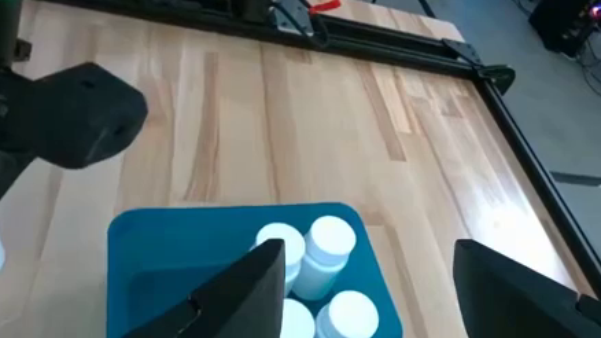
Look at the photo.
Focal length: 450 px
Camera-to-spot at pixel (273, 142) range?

The depth is 493 millimeters.

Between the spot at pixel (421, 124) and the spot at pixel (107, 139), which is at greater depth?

That's the spot at pixel (421, 124).

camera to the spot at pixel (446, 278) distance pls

It's roughly 425 millimeters from the lens.

